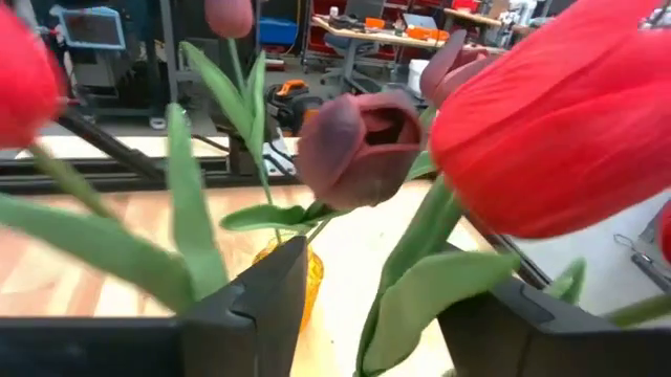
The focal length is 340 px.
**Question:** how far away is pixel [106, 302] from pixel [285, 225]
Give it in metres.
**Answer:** approximately 0.316 m

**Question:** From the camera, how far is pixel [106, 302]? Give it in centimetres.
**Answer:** approximately 36.2 cm

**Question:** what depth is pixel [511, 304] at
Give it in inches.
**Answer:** approximately 2.6 in

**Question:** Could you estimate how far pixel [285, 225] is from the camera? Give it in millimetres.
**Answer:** approximately 163 mm

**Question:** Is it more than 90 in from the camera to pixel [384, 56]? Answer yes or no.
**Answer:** yes

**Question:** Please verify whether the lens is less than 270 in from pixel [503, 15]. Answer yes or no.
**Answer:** yes

